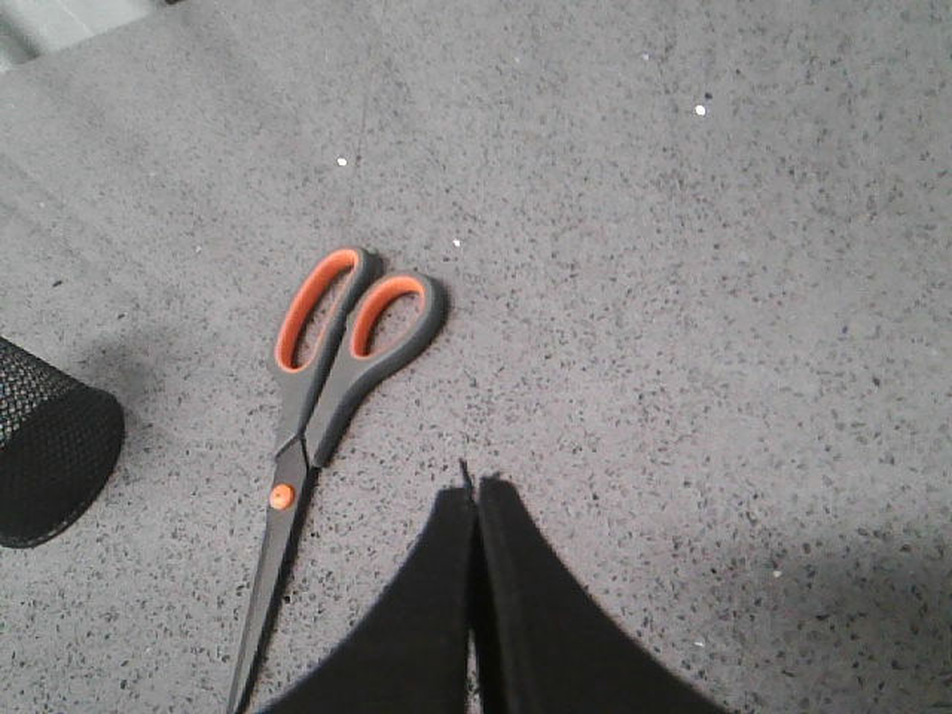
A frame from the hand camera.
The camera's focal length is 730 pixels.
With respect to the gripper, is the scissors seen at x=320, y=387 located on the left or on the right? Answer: left
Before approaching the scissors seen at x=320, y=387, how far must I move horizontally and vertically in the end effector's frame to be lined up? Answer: 6.6 centimetres left and 5.6 centimetres down
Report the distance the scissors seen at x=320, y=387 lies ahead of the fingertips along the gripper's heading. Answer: about 18.5 centimetres
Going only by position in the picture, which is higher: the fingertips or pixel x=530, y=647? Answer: the fingertips
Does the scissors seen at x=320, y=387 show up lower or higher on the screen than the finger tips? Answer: higher
